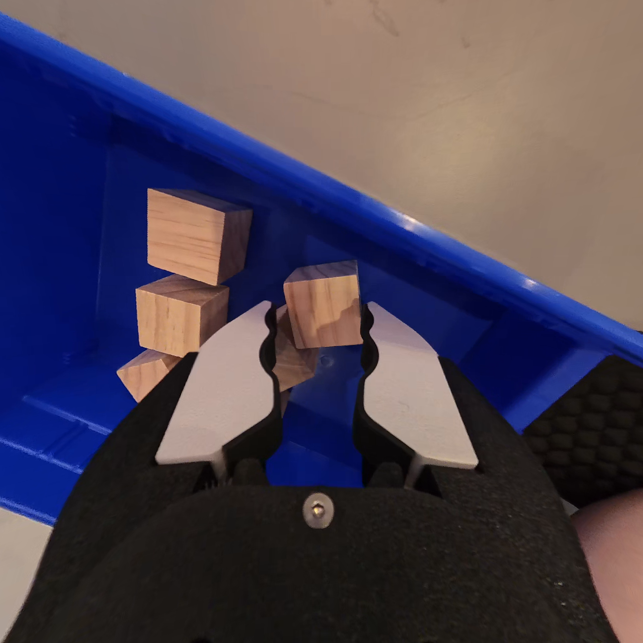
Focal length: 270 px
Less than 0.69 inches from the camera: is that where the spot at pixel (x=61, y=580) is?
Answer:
no
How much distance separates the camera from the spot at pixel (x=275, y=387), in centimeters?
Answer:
7.9 centimeters
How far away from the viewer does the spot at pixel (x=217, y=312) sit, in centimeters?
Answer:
17.6 centimeters
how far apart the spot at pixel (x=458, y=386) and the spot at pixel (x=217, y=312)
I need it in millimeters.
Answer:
146 millimeters
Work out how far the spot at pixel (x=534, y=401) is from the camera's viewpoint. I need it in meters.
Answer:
0.140 meters
